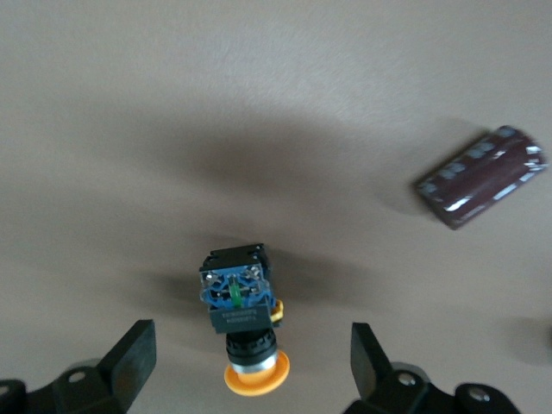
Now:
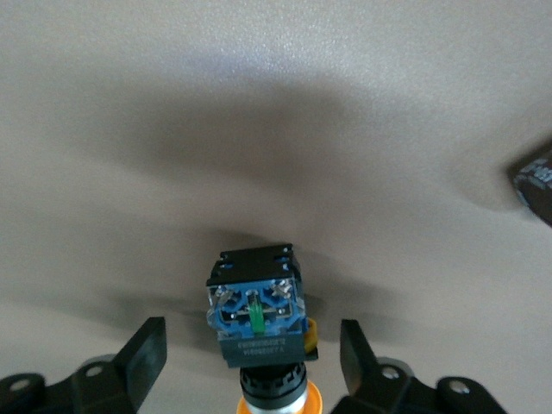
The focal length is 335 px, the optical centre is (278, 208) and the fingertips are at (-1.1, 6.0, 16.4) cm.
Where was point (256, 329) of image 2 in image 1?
[235, 303]
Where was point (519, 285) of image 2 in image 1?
[434, 272]
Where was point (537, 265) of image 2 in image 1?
[445, 256]
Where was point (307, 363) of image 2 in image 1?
[275, 330]
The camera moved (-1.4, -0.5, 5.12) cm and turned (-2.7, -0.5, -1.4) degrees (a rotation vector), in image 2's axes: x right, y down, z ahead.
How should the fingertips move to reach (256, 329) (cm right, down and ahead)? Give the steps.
Same point in image 1: (235, 303)
Lens distortion: small
Corrected for the turn = (235, 303) rotated by (2.7, 0.5, 1.4) degrees = (236, 285)
Shift in y = 285 − 329 = -44 px
Pixels from centre = 285 − 208 = 77 px
Depth = (focal length × move down − pixels from centre × move ahead) ÷ shift = (335 × (-0.5) − 77 × 5.12) ÷ (-44) = (-167.5 − 394.24) ÷ (-44) = -561.74 ÷ (-44) = 12.8 cm
Right of the camera = (x − centre x) × depth ÷ focal length = (256 − 278) × 12.8 ÷ 335 = -0.8 cm
Down from the camera = (y − centre y) × depth ÷ focal length = (329 − 208) × 12.8 ÷ 335 = 4.6 cm
From the fingertips = (right, down, depth) − fingertips = (-0.8, 4.6, 12.8) − (-1.1, 6.0, 16.4) = (0.3, -1.4, -3.6) cm
Between the fingers? maybe
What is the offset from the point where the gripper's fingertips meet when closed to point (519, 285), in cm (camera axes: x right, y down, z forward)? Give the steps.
Same point in image 1: (434, 272)
Lens distortion: small
Corrected for the turn = (434, 272) rotated by (2.7, 0.5, 1.4) degrees = (435, 260)
Shift in x = 435 − 519 = -84 px
Pixels from centre = 435 − 278 = 157 px
Depth = (focal length × move right − pixels from centre × move ahead) ÷ shift = (335 × (-1.4) − 157 × 5.12) ÷ (-84) = (-469 − 803.84) ÷ (-84) = -1272.84 ÷ (-84) = 15.2 cm
Right of the camera = (x − centre x) × depth ÷ focal length = (519 − 278) × 15.2 ÷ 335 = 10.9 cm
Down from the camera = (y − centre y) × depth ÷ focal length = (285 − 208) × 15.2 ÷ 335 = 3.5 cm
From the fingertips = (right, down, depth) − fingertips = (10.9, 3.5, 15.2) − (-1.1, 6.0, 16.4) = (12.0, -2.5, -1.2) cm
Between the fingers? no
